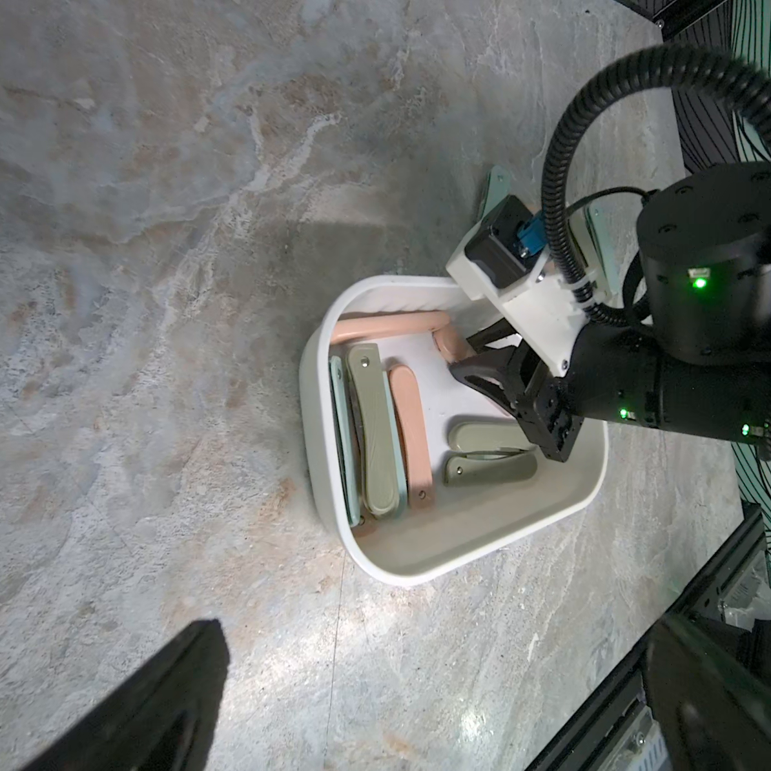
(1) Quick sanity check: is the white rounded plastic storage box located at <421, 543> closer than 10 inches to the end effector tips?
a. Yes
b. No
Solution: a. Yes
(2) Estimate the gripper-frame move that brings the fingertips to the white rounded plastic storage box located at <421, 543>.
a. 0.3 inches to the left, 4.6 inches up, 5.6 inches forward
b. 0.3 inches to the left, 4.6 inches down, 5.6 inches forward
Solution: b. 0.3 inches to the left, 4.6 inches down, 5.6 inches forward
